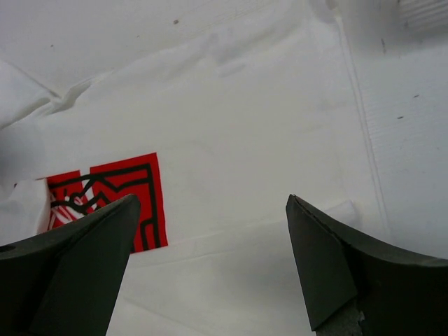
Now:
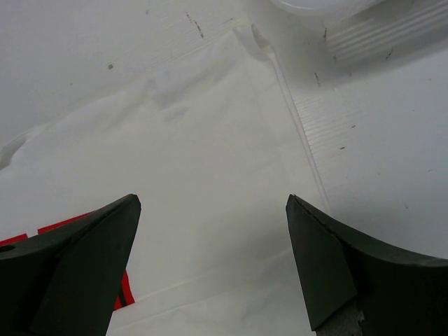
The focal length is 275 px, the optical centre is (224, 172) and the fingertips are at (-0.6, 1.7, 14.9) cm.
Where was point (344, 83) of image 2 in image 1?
[412, 51]
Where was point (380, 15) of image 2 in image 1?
out of view
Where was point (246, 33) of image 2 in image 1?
out of view
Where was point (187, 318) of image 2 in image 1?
[218, 265]
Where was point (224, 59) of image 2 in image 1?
[288, 18]
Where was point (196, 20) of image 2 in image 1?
out of view
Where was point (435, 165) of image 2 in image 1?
out of view
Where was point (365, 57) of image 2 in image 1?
[443, 23]
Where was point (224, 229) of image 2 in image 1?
[266, 186]
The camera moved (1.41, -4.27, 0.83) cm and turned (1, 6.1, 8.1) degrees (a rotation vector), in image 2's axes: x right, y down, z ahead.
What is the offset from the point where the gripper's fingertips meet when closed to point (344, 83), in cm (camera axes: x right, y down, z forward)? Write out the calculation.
In image 1: (412, 51)
Lens distortion: small
With the camera's turn undone = (412, 51) rotated by (-1, -6.1, -8.1) degrees = (354, 42)
Shift in y = 42 − 83 = -41 px
Pixels from centre = 42 − 172 = -130 px
Depth = (focal length × move down − pixels from centre × move ahead) ÷ shift = (275 × (-4.27) − (-130) × 0.83) ÷ (-41) = (-1174.25 − (-107.9)) ÷ (-41) = -1066.35 ÷ (-41) = 26.0 cm
Right of the camera = (x − centre x) × depth ÷ focal length = (344 − 224) × 26.0 ÷ 275 = 11.3 cm
Down from the camera = (y − centre y) × depth ÷ focal length = (83 − 172) × 26.0 ÷ 275 = -8.4 cm
Offset = (right, down, depth) − fingertips = (11.3, -8.4, 26.0) − (-0.6, 1.7, 14.9) = (11.9, -10.1, 11.1) cm
Between the fingers? no
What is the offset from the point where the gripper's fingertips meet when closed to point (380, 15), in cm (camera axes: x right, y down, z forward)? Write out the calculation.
In image 1: out of view, so can't triangulate
Depth by eye ≈ 24.6 cm
Right of the camera ≈ 14.2 cm
Down from the camera ≈ -14.3 cm
Offset = (right, down, depth) − fingertips = (14.2, -14.3, 24.6) − (-0.6, 1.7, 14.9) = (14.8, -16.0, 9.7) cm
Between the fingers? no
